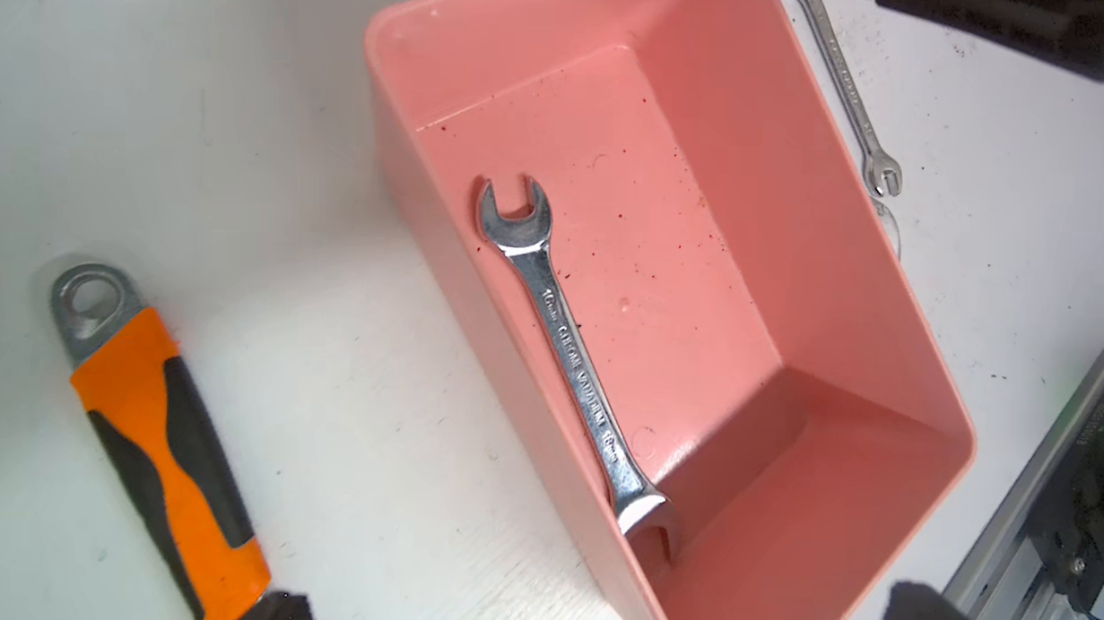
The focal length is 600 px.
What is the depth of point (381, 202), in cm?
24.1
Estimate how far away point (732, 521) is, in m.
0.28
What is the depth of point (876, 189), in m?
0.37
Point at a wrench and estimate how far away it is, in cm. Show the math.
Location: (520, 235)
Edge pixels: (515, 218), (643, 529)
Size in pixels = √((643 − 515)² + (529 − 218)²) = 336 px
Physical size ≈ 13.8 cm
Depth = focal length × physical size ÷ size in pixels = 600 × 13.8 ÷ 336 = 24.6 cm
